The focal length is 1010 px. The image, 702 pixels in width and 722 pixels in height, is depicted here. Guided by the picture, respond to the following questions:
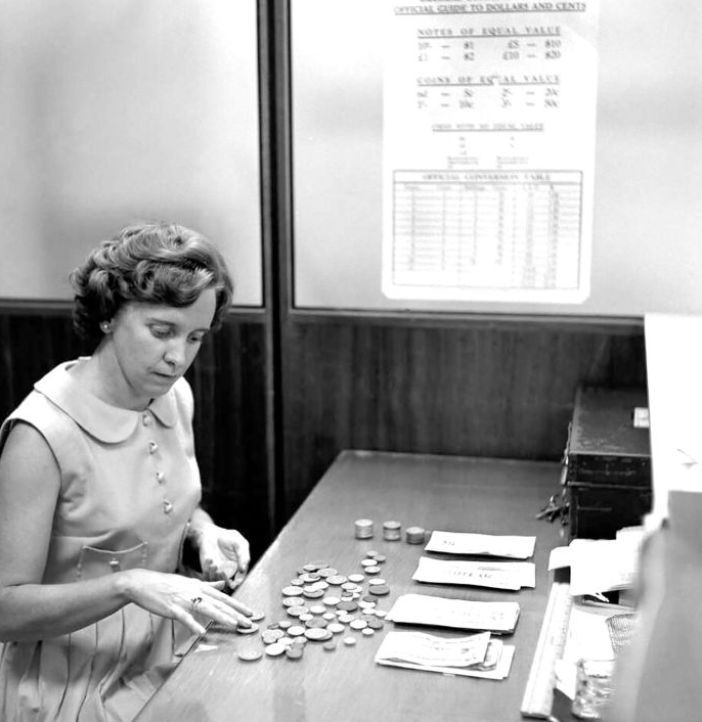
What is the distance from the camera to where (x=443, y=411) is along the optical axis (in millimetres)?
2490

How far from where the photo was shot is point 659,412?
5.02 feet

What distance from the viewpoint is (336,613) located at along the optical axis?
164cm

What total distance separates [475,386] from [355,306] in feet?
1.15

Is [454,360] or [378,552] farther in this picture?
[454,360]

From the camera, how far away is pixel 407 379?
249cm

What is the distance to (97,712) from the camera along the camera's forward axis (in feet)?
5.45

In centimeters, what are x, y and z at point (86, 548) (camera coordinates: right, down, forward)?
(-47, 33, 179)

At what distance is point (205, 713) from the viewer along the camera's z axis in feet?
4.34

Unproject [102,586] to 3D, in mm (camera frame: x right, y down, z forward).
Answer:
(-403, 366, 1639)

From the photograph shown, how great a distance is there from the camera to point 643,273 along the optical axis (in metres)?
2.33

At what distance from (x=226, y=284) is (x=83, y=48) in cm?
91

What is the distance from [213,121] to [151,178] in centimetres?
21

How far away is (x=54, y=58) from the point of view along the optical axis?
248cm

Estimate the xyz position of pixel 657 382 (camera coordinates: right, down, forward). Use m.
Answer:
(0.52, 0.04, 1.72)

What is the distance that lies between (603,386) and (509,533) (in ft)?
1.79

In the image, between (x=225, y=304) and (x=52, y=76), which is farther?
(x=52, y=76)

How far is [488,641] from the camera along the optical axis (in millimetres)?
1522

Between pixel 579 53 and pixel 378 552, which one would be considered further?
pixel 579 53

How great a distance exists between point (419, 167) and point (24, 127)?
3.28 ft

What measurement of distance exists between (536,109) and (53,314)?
4.25 feet
